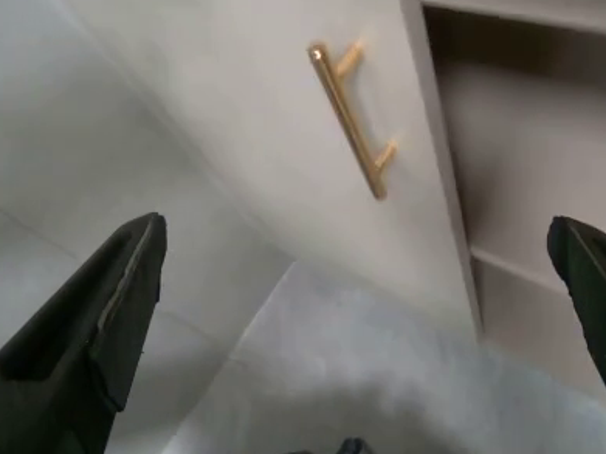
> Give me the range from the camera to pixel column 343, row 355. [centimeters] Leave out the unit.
95.9
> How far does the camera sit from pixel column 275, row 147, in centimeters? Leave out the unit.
48.0
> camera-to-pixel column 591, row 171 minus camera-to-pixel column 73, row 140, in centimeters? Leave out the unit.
-8.2
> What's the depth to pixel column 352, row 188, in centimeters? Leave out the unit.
44.9
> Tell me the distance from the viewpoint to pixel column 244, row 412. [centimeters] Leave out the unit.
100.3
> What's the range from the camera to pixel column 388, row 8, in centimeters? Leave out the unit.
23.5
